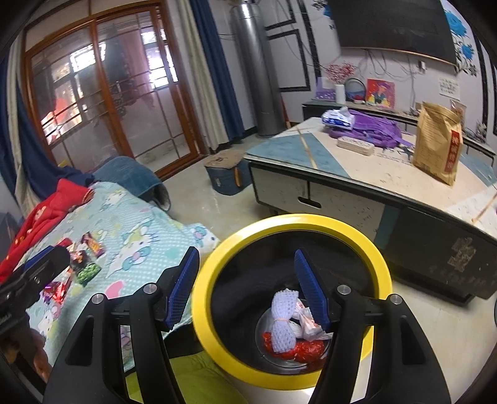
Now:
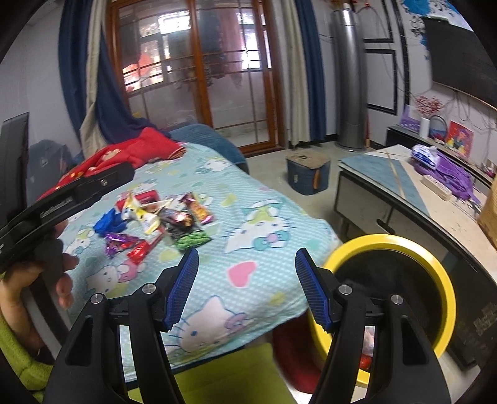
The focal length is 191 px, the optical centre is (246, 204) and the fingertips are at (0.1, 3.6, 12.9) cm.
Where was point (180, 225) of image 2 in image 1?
[77, 263]
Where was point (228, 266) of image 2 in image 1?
[105, 289]
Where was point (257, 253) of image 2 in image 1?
[124, 273]
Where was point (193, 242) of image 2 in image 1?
[87, 274]
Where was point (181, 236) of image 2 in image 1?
[79, 272]
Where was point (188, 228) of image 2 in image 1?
[82, 264]
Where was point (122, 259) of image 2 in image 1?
[53, 302]
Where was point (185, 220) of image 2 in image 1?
[78, 258]
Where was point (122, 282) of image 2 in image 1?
[54, 320]
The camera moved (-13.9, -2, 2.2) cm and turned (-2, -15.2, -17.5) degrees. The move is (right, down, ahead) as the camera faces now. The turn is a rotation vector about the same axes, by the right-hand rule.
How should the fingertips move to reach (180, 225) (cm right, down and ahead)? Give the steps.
Match in image 1: (77, 263)
Lens distortion: too large to triangulate
Estimated depth ≈ 25.9 cm
Right of the camera ≈ -9.4 cm
Down from the camera ≈ 3.1 cm
From the fingertips = (right, down, depth) - fingertips = (-9.4, 3.1, 25.9) - (0.1, 3.6, 12.9) = (-9.5, -0.5, 13.0) cm
Would the fingertips close on that exact spot? no
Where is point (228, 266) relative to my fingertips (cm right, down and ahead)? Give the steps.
Match in image 1: (105, 289)
Lens distortion: too large to triangulate
Estimated depth ≈ 21.5 cm
Right of the camera ≈ -2.2 cm
Down from the camera ≈ 7.3 cm
From the fingertips = (right, down, depth) - fingertips = (-2.2, 7.3, 21.5) - (0.1, 3.6, 12.9) = (-2.3, 3.7, 8.6) cm
Would the fingertips close on that exact spot? no
